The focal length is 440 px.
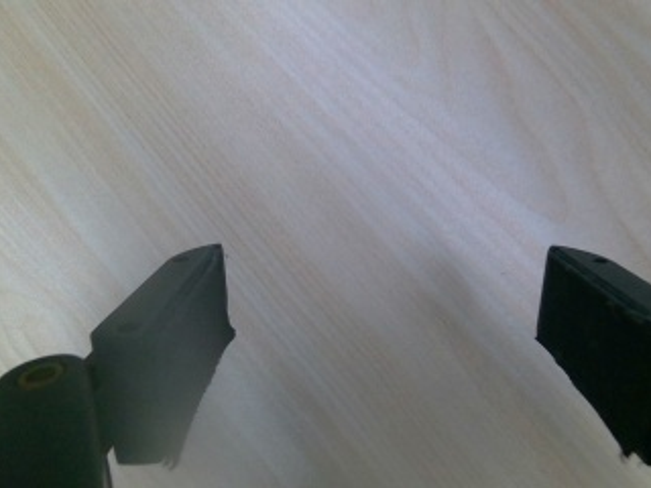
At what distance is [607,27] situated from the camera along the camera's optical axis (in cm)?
14.3

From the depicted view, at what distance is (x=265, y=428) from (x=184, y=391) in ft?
0.30

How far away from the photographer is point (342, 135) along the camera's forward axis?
0.502 ft

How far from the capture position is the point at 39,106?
16.4 cm

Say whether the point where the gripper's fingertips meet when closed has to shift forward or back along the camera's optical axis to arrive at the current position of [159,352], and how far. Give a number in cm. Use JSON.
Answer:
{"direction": "back", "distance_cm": 4.4}

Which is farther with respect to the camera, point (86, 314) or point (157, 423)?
point (86, 314)

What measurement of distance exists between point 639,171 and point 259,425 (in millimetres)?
158

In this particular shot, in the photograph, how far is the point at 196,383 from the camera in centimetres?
8.3

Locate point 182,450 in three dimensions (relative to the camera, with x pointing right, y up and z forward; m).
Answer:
(-0.051, -0.074, 0.160)

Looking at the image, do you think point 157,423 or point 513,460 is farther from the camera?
point 513,460

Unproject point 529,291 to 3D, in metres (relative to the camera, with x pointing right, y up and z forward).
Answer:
(0.070, -0.016, 0.147)

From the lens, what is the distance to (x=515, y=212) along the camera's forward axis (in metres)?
0.15

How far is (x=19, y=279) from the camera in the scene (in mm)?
166

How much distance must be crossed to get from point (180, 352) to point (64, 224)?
0.12 m

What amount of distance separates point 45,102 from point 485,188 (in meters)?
0.16

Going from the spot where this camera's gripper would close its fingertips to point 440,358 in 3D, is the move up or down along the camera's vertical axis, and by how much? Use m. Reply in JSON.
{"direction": "down", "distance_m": 0.033}

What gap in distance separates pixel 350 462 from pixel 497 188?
10.9 centimetres

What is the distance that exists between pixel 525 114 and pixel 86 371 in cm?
14.5

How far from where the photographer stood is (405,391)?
0.501 feet

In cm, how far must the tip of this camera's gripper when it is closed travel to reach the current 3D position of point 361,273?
4.1

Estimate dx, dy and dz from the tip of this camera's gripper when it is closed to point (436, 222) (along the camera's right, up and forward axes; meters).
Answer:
(0.024, 0.014, 0.038)

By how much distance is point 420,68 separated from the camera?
0.15 m

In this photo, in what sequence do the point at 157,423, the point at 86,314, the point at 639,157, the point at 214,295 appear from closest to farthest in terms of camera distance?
1. the point at 157,423
2. the point at 214,295
3. the point at 639,157
4. the point at 86,314

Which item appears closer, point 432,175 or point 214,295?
point 214,295

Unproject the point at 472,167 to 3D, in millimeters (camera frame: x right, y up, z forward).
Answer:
(50, 26, 149)

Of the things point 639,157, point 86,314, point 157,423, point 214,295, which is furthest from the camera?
point 86,314

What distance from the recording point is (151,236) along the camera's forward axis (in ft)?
0.53
